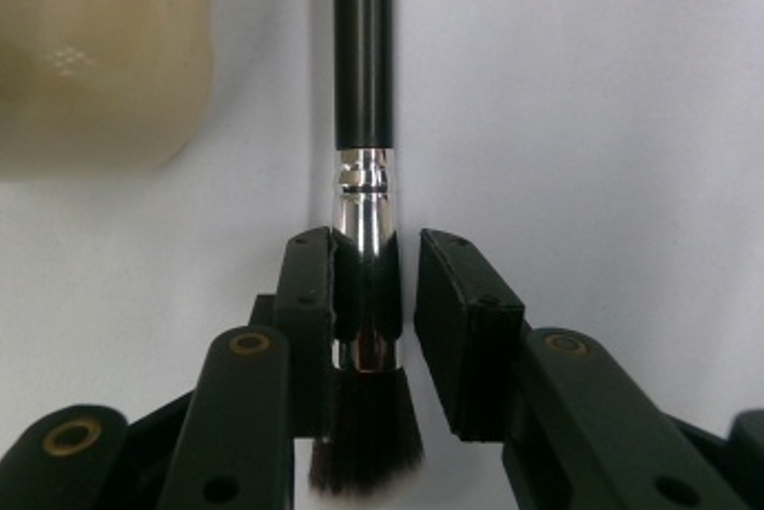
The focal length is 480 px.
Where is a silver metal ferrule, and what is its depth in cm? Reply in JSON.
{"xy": [368, 304], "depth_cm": 9.1}
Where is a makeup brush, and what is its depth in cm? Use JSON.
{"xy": [368, 451], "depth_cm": 9.1}
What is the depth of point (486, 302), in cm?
7.1
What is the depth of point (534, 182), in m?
0.105
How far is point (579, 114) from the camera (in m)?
0.101
